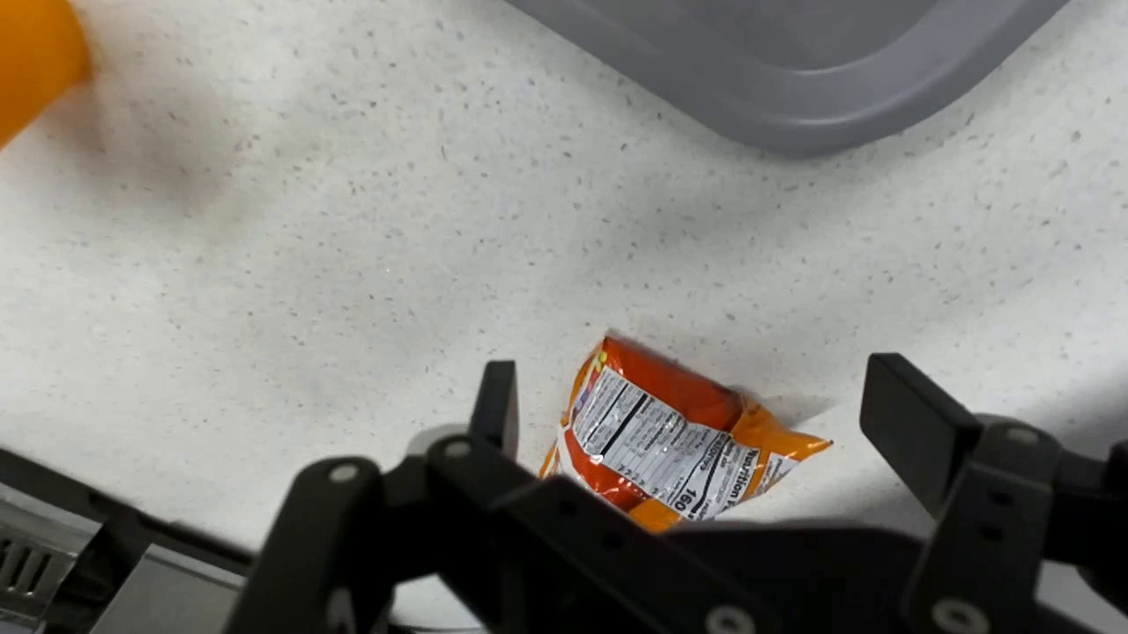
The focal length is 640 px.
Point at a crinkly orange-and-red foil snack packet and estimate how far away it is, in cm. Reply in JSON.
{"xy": [661, 440], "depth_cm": 28.6}
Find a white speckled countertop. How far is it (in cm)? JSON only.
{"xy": [370, 263], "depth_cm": 27.4}
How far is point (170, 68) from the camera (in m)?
0.22
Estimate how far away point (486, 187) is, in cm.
24.4
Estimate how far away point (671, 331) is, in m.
0.29
